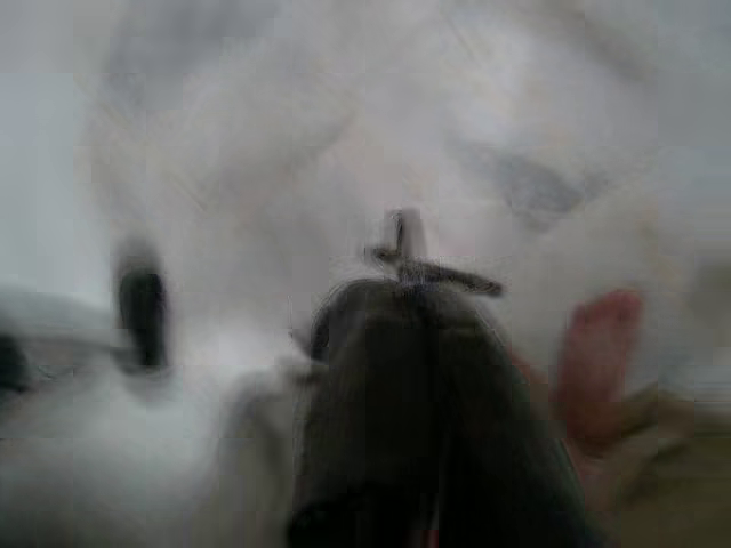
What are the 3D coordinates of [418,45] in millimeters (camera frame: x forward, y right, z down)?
(595, 68, -290)

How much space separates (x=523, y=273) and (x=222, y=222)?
0.415 meters

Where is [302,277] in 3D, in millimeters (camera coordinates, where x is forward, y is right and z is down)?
(618, -87, 14)

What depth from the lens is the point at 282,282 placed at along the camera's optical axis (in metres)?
0.619

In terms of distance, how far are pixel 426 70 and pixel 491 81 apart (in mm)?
87

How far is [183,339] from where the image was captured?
0.629 metres

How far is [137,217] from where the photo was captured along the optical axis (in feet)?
2.004

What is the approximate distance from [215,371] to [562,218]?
521 mm

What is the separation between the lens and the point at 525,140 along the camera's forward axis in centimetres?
60.6

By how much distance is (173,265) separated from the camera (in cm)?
61.7

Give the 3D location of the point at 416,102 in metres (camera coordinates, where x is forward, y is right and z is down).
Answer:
(0.600, 0.065, -0.217)

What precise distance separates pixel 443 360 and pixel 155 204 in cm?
62.5

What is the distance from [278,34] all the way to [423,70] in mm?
194

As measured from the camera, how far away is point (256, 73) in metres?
0.594

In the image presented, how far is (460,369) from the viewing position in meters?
0.063

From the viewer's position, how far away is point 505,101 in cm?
60.1

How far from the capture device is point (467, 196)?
613 millimetres

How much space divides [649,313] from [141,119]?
75.4cm
